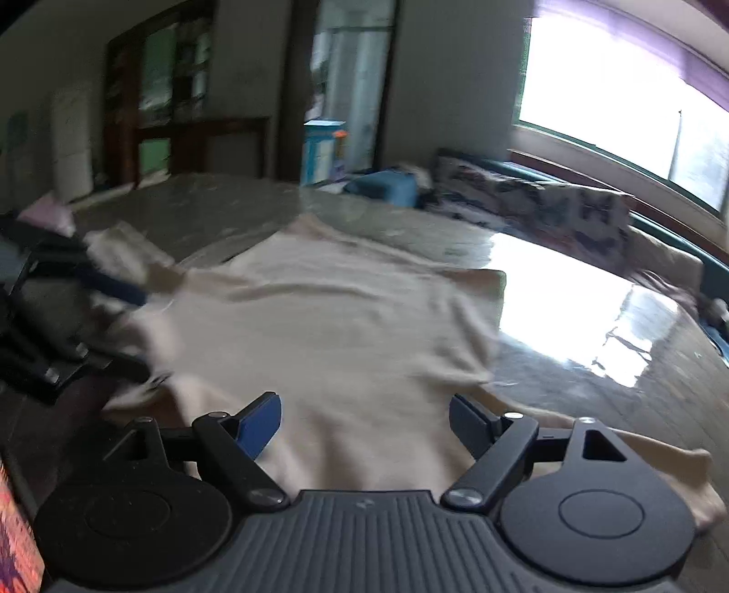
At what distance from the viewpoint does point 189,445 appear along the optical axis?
0.251 feet

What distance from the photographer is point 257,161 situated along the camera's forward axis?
236.9 centimetres

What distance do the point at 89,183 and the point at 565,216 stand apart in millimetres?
4964

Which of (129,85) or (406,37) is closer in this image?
(406,37)

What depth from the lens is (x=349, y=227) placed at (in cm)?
47.4

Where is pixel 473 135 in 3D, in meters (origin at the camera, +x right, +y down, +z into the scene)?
(0.643, -1.085, 1.737)

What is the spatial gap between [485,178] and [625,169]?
4.513ft

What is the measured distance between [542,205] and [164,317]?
1.774 metres

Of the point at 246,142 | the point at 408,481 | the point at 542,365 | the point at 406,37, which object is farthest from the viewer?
the point at 246,142

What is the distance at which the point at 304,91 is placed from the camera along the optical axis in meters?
2.186

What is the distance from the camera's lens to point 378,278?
0.341 m

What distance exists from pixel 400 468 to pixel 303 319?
14.8 centimetres

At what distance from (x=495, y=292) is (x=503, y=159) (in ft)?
5.953

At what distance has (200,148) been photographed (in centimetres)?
243.9

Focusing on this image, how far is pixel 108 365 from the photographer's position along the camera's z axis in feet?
0.476

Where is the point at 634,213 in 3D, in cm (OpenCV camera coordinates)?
(161.5, -62.3, 148.0)

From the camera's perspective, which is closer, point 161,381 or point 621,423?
point 161,381

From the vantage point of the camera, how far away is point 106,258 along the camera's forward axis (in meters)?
0.323

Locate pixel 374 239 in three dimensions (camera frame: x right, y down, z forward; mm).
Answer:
(13, -105, 444)

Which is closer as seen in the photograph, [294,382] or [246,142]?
[294,382]

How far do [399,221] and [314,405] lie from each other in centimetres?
40.5

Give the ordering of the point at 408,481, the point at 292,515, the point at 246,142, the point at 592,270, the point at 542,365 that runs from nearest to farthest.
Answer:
the point at 292,515 < the point at 408,481 < the point at 542,365 < the point at 592,270 < the point at 246,142

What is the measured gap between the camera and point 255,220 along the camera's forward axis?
0.462 metres
